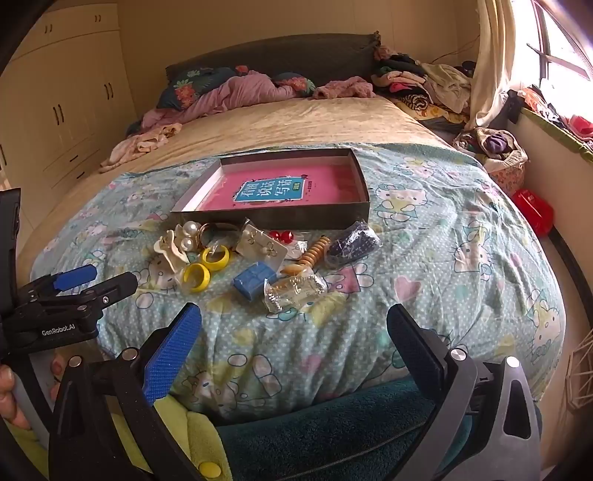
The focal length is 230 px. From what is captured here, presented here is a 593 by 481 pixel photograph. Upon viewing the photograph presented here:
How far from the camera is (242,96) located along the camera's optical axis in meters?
1.330

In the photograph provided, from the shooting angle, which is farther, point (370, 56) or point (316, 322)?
point (370, 56)

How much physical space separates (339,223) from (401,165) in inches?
11.06

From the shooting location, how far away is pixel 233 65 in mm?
1598

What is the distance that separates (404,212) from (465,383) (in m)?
0.310

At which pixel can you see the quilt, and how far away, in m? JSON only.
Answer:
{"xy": [426, 236], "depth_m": 0.275}

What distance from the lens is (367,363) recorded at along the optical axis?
0.192 m

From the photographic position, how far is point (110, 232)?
1.218ft

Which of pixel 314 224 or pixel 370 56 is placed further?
pixel 370 56

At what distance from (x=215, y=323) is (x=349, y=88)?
160.1 centimetres

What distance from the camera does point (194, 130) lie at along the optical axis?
1.026 metres

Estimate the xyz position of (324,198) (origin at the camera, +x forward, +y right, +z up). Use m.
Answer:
(0.366, 0.049, 0.074)

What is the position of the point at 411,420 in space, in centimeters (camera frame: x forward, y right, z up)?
(12.6, 9.6, -14.6)

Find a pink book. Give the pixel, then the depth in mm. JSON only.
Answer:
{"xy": [281, 184], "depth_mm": 414}

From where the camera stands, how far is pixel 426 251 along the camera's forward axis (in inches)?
10.16

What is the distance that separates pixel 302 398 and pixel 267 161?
1.490 feet

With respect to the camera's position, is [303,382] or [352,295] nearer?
[303,382]

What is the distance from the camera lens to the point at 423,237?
27.5cm

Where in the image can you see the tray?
(361,186)

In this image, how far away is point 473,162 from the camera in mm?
440

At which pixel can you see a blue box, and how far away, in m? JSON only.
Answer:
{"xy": [254, 283], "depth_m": 0.242}
